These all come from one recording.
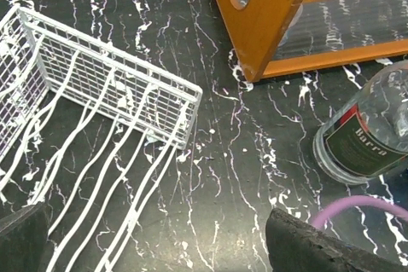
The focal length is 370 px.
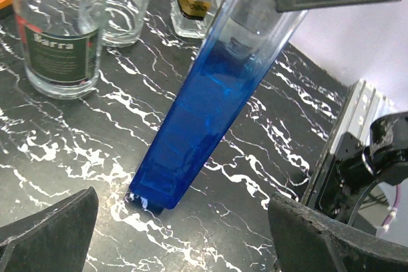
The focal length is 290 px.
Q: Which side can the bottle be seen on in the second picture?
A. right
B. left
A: B
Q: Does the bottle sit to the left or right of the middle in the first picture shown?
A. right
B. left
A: A
